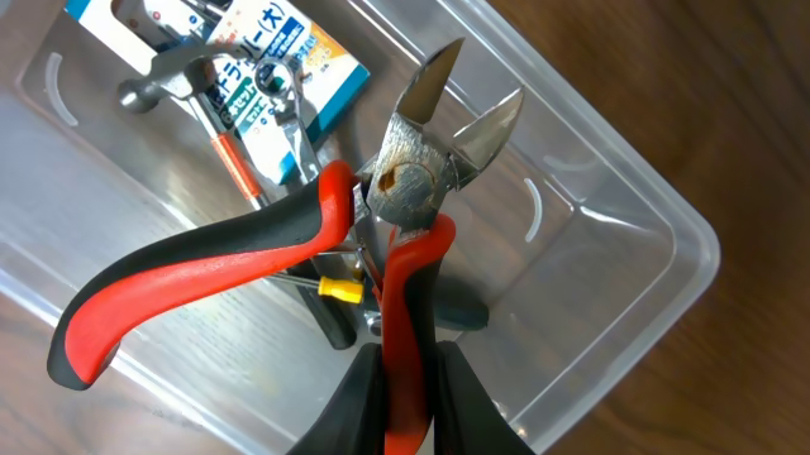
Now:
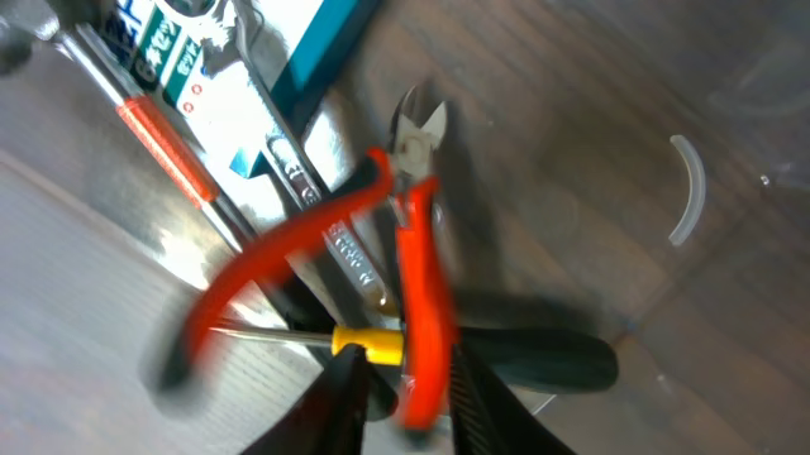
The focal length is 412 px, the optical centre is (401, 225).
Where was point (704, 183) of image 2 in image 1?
[542, 207]
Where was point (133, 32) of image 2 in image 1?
[223, 96]
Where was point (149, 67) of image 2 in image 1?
[229, 116]
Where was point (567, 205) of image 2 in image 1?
[466, 214]
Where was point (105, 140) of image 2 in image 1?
[176, 154]
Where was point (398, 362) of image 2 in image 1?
[358, 301]
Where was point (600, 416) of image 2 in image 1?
[485, 353]
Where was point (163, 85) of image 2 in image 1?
[236, 126]
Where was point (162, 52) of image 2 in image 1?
[239, 108]
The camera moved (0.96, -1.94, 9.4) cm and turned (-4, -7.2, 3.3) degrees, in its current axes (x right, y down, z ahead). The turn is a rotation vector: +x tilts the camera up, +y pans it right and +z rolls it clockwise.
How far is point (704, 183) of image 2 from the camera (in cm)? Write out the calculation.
In image 1: (542, 207)
Lens distortion: small
Corrected for the turn = (542, 207) rotated by (4, 7.2, -3.3) degrees = (602, 166)
Shift in x = 602 - 704 = -102 px
Pixels from centre = 602 - 401 = 201 px
Depth = (focal length * move right - pixels from centre * move ahead) / shift = (412 * 0.96 - 201 * 9.4) / (-102) = (395.52 - 1889.4) / (-102) = -1493.88 / (-102) = 14.6 cm
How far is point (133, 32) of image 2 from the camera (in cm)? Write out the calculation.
In image 1: (223, 96)
Lens distortion: small
Corrected for the turn = (223, 96) rotated by (4, 7.2, -3.3) degrees = (271, 79)
Shift in x = 271 - 133 = 138 px
Pixels from centre = 271 - 401 = -130 px
Depth = (focal length * move right - pixels from centre * move ahead) / shift = (412 * 0.96 - (-130) * 9.4) / 138 = (395.52 - (-1222)) / 138 = 1617.52 / 138 = 11.7 cm
